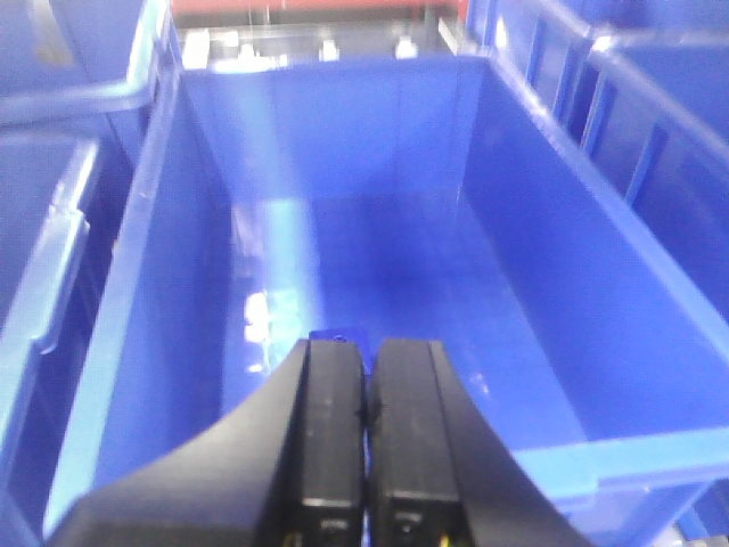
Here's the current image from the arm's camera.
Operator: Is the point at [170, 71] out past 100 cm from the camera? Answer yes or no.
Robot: no
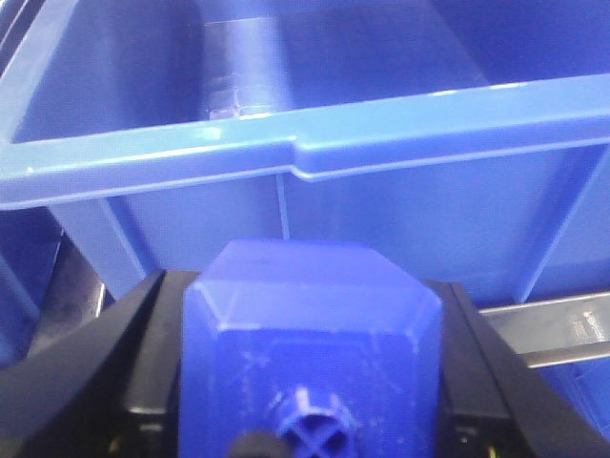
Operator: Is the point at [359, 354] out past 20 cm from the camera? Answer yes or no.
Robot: no
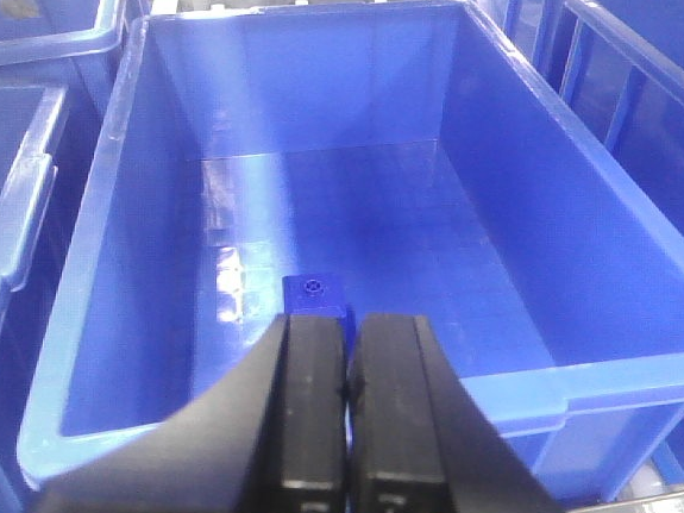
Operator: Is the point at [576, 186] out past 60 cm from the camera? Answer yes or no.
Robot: no
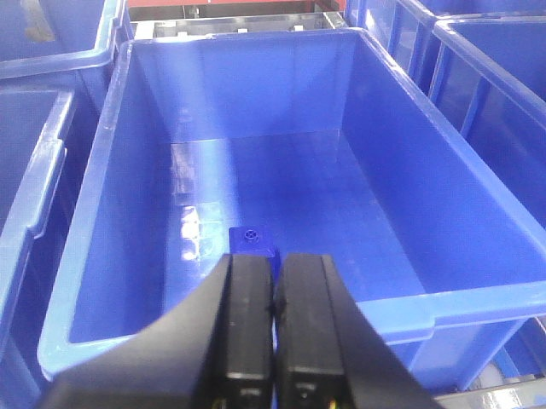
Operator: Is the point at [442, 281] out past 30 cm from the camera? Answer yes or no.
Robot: yes
